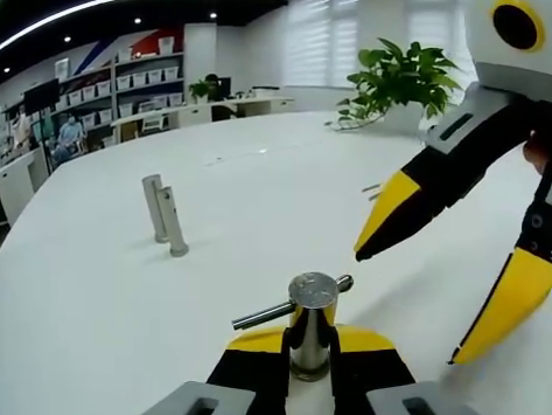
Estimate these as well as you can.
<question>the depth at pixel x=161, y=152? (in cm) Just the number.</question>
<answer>57.2</answer>
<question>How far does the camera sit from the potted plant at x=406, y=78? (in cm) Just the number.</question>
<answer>64.4</answer>
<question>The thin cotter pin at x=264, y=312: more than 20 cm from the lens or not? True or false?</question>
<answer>False</answer>
